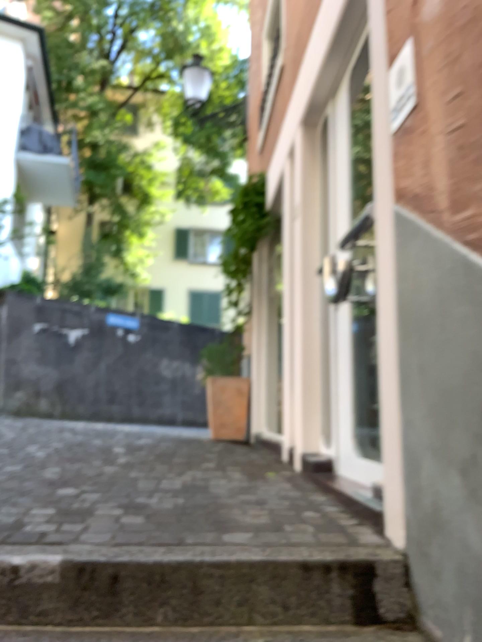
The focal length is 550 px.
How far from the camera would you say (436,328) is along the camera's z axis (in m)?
1.32

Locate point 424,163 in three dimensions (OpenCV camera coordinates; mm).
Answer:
(484, -415, 1458)

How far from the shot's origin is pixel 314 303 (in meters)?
3.05

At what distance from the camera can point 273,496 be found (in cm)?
214

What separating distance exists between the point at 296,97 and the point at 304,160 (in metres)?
0.40

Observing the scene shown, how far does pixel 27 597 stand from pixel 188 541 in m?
0.43

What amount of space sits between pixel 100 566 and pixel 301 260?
2204 mm

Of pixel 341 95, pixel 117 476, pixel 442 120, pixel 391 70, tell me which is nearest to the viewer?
pixel 442 120

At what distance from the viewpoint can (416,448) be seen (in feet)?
4.69

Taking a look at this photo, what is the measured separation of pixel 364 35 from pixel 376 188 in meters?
0.97

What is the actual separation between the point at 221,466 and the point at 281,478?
0.50 meters

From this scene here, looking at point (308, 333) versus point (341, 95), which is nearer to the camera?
point (341, 95)

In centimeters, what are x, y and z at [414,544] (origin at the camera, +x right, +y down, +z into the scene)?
(45, 59, 143)

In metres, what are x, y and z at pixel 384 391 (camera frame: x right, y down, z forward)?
(0.43, 0.22, 1.67)

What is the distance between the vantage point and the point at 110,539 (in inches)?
61.1

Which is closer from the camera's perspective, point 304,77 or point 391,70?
point 391,70

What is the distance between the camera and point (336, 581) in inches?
56.7

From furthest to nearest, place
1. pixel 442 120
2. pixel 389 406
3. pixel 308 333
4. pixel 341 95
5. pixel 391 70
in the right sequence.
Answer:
pixel 308 333
pixel 341 95
pixel 391 70
pixel 389 406
pixel 442 120

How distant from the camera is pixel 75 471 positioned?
2656mm

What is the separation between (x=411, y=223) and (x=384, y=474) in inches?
28.9

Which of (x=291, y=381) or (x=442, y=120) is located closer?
(x=442, y=120)

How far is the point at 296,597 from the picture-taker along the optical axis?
1.42m

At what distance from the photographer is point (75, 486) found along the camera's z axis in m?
2.27
